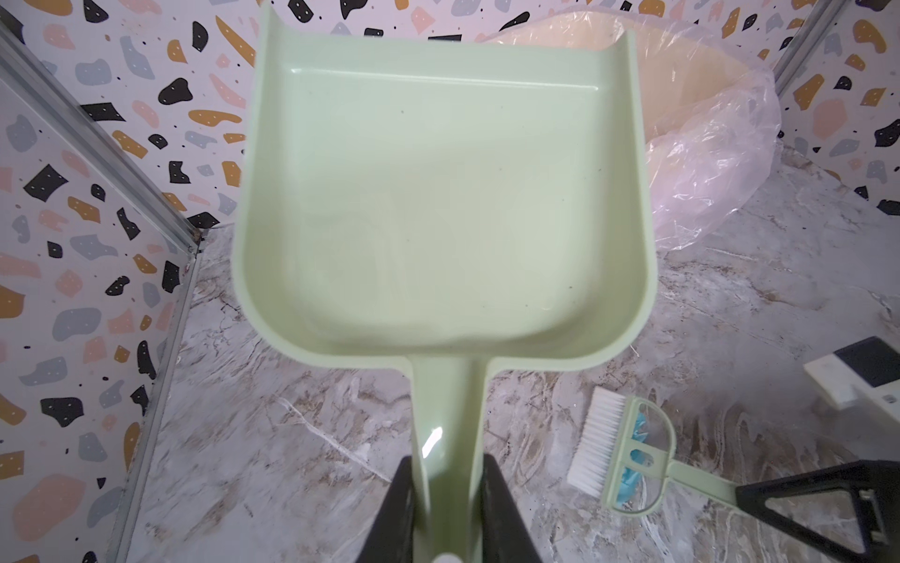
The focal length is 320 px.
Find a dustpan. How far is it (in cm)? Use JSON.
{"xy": [438, 194], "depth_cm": 11.5}
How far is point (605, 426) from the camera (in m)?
0.366
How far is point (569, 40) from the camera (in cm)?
33.7
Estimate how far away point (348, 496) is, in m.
0.348
